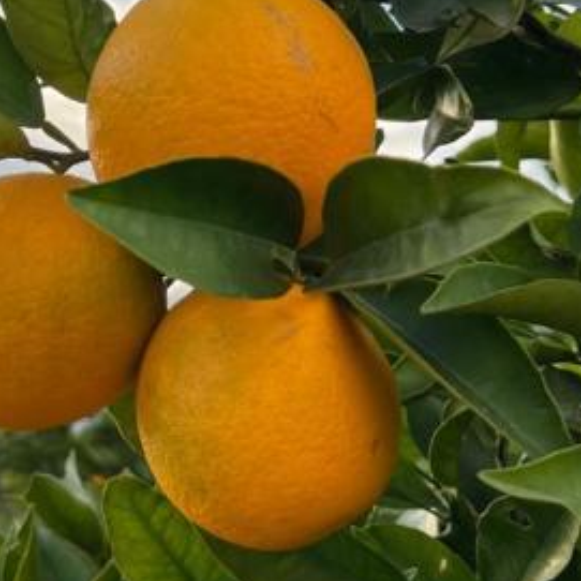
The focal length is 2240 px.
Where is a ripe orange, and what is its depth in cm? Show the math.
Position in the image: (232, 82)
Endpoints: (95, 69), (374, 95)
Size in pixels = √((374 − 95)² + (95 − 69)²) = 280 px
Actual size ≈ 7.2 cm
Distance from the camera = focal length × actual size ÷ size in pixels = 2240 × 7.2 ÷ 280 = 57.6 cm
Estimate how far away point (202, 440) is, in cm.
58.1
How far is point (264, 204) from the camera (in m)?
0.573
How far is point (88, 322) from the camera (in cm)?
59.2
